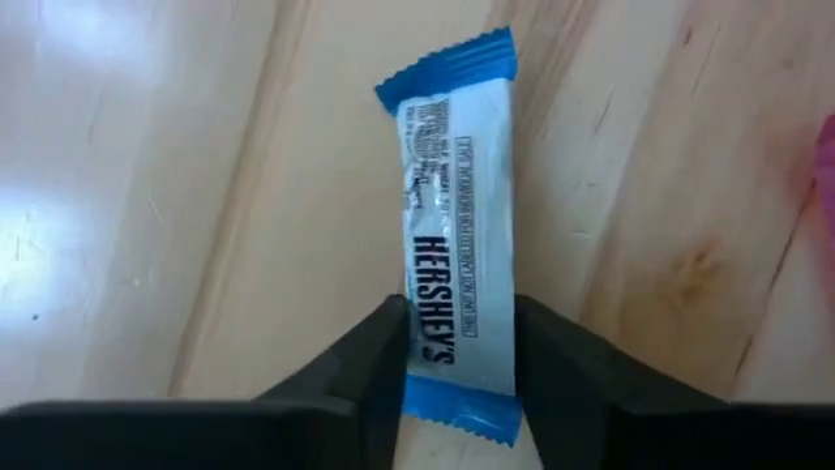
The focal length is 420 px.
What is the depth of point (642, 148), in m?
0.093
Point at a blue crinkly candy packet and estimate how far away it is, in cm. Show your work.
Pixel: (445, 97)
Edge pixels: (445, 49), (451, 424)
Size in the image = √((451 - 445)² + (424 - 49)²) = 375 px
Physical size ≈ 8.1 cm
Depth = focal length · physical size / size in the image = 420 · 8.1 / 375 = 9.1 cm
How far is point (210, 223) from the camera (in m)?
0.114
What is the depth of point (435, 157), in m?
0.087
